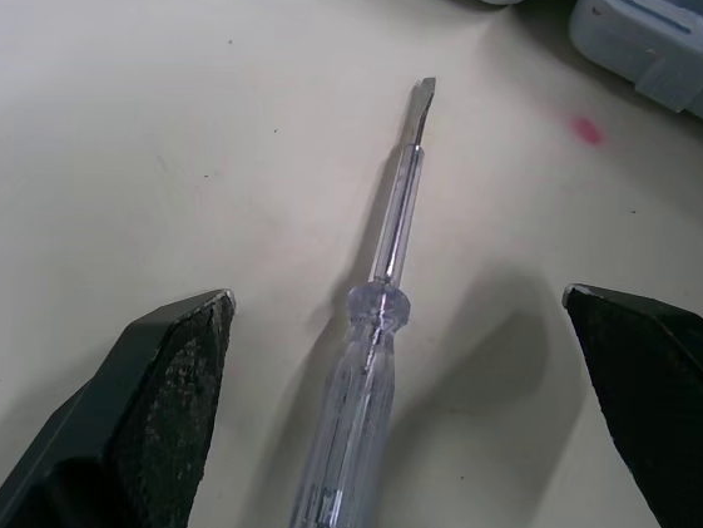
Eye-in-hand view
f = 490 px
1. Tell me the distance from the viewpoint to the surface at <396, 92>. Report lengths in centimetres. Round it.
13 centimetres
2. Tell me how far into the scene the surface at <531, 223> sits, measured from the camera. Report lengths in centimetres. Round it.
12 centimetres
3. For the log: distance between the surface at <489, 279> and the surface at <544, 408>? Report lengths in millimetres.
29 millimetres
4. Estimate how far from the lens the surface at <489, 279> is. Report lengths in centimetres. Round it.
11 centimetres
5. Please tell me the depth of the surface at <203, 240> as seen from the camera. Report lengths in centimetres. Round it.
11 centimetres
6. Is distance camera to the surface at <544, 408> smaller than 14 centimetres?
yes
